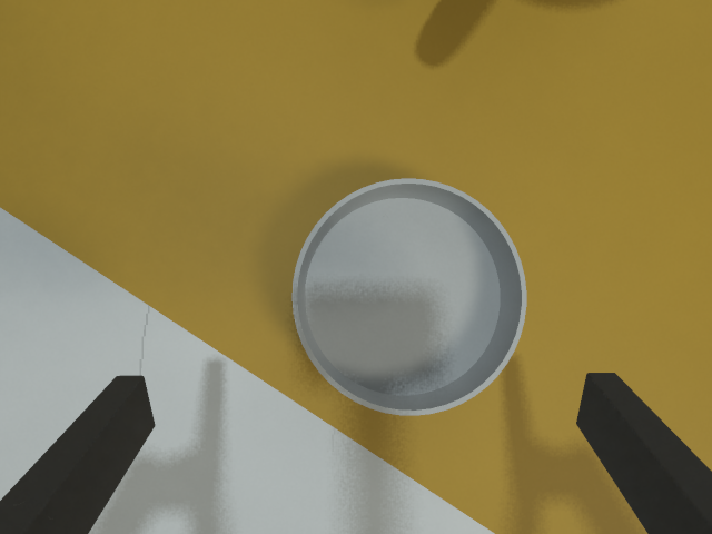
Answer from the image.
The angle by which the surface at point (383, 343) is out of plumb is 90 degrees.
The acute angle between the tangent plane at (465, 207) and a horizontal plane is 85 degrees.
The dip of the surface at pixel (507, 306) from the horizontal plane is 82 degrees.
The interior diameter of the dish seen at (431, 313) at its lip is 5.8cm.
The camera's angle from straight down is 5 degrees.
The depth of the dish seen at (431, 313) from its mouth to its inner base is 1.1cm.
